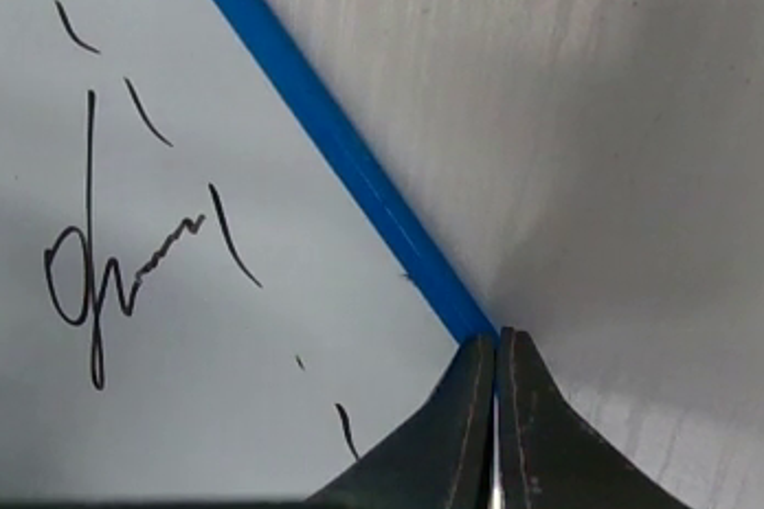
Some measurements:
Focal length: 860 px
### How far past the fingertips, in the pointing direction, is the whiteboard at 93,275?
Roughly 1.0 in.

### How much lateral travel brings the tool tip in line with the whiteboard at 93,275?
3.2 in left.

